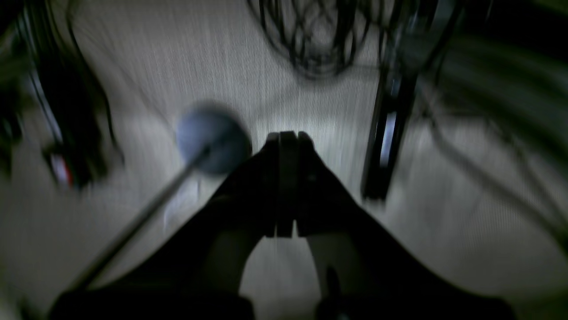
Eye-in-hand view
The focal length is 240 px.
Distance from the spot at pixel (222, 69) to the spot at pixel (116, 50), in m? 0.173m.
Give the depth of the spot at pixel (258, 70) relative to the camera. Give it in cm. 34.7cm.
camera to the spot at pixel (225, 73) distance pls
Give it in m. 0.357m.
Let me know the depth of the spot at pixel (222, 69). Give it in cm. 35.6cm.
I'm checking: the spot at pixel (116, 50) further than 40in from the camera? No.
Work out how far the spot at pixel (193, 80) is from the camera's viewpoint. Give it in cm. 37.0cm.
